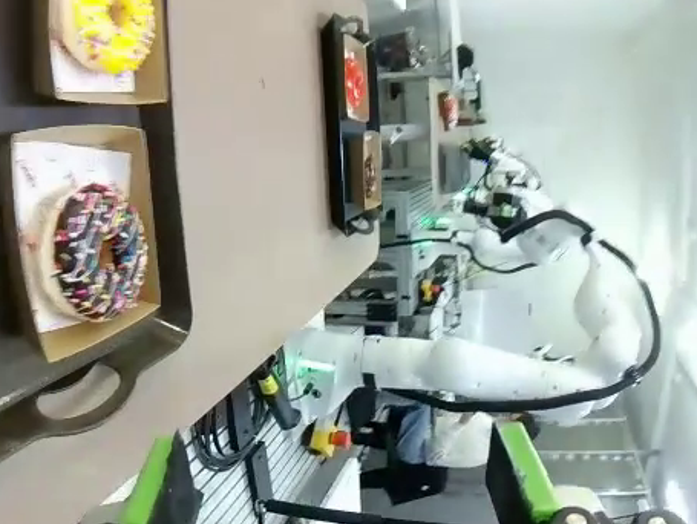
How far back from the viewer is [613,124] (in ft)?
13.843

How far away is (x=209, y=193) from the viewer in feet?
1.870

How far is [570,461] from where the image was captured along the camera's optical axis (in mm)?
4298

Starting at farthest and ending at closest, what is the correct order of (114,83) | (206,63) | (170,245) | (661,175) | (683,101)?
(661,175) > (683,101) > (206,63) > (170,245) > (114,83)

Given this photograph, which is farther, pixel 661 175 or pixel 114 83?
pixel 661 175

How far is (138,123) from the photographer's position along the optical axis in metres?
0.444

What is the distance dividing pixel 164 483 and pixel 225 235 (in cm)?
49.8

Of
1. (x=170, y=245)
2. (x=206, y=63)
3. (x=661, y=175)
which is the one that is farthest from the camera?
(x=661, y=175)

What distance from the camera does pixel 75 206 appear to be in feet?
1.112

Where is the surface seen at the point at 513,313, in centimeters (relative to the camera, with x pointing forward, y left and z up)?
(304.9, -94.0, -29.0)

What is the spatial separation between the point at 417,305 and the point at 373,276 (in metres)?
0.274

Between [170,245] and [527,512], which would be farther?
[170,245]

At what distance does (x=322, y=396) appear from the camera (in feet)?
3.919

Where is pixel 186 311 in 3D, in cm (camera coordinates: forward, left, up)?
(48.6, 14.7, -4.5)

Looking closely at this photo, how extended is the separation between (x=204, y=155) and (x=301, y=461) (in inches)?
34.81

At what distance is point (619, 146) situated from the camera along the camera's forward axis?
4260 millimetres

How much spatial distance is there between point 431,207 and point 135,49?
253.6cm

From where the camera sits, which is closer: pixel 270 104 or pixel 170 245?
pixel 170 245

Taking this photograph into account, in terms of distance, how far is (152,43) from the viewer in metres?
0.415

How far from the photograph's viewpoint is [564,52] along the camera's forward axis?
13.635 ft

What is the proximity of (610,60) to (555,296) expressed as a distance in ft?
6.660

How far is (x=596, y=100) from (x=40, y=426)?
15.525 feet

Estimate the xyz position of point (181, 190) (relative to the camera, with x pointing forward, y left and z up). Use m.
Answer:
(0.519, 0.162, 0.069)
